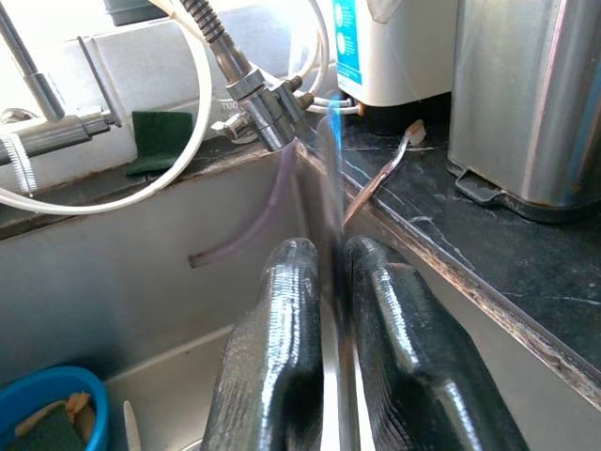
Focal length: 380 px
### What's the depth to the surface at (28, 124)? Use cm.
32 cm.

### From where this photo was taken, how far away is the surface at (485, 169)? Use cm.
24 cm.

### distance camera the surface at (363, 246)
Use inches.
3 in.

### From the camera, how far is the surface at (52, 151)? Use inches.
14 in.

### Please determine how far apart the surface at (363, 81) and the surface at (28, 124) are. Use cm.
30 cm.

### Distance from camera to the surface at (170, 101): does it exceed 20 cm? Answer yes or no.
Yes.

